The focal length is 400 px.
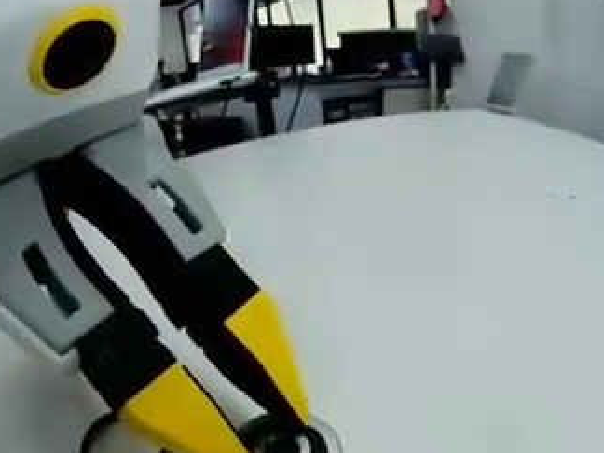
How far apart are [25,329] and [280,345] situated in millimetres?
83

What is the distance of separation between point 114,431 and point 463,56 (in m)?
2.476

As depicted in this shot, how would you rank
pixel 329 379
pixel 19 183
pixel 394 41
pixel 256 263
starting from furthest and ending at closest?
pixel 394 41 > pixel 256 263 > pixel 329 379 > pixel 19 183

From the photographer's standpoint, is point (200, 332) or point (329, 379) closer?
point (200, 332)

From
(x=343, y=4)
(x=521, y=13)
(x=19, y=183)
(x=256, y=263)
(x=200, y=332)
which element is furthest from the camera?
(x=343, y=4)

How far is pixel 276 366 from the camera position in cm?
12.4

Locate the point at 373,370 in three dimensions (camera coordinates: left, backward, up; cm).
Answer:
(-3.5, -17.7, -6.7)

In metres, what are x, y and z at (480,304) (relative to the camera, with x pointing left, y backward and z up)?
(-0.108, -0.219, -0.043)

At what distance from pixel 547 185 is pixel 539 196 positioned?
0.190ft

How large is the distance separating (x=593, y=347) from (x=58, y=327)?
254mm

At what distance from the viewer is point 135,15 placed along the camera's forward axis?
0.317ft

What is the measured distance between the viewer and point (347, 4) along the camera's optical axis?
10.778 feet

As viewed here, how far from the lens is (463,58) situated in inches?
82.23

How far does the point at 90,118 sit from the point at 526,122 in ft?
3.495

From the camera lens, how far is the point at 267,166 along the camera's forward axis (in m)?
0.518

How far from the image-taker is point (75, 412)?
15.5cm

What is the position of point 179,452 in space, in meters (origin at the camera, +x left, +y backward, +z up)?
(0.035, -0.096, -0.063)

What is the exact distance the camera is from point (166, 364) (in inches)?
4.02

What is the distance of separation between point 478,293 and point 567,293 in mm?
71

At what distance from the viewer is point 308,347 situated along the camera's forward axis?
0.635ft

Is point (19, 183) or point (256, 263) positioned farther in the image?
point (256, 263)

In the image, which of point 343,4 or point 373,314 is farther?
point 343,4

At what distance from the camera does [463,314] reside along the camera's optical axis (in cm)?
21.2
